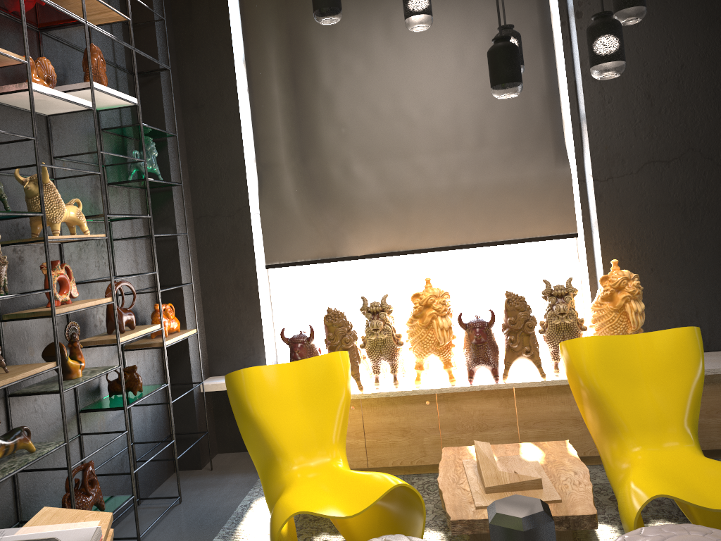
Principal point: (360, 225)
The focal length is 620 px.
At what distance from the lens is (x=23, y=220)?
3013mm

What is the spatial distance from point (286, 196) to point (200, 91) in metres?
1.00

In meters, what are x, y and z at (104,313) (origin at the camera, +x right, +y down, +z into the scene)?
(-1.48, 0.51, 3.61)

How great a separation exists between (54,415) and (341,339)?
156cm

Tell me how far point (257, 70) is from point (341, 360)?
231 centimetres

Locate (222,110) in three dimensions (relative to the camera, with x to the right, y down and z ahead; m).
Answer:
(-1.00, -0.83, 4.52)

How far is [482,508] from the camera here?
256cm

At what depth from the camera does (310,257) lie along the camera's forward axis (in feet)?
14.6

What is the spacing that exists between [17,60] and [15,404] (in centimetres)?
153

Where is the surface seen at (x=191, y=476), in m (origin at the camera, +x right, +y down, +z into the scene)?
(-1.13, 1.67, 4.14)

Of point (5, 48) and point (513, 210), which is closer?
point (5, 48)

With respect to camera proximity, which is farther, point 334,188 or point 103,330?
point 334,188

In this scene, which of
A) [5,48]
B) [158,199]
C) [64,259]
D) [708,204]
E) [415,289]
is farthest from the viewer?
[415,289]

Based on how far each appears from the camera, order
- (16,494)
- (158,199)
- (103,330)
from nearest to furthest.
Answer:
(16,494) → (103,330) → (158,199)

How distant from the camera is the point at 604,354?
114 inches

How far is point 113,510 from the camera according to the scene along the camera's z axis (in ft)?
9.99

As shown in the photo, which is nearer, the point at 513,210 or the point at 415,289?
the point at 513,210

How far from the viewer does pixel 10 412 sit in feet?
9.12

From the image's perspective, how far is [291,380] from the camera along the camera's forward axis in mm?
3158

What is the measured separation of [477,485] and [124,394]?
1.83m

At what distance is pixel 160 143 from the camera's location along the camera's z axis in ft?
14.0

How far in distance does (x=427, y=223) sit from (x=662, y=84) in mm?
1720

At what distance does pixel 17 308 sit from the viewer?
2.91m
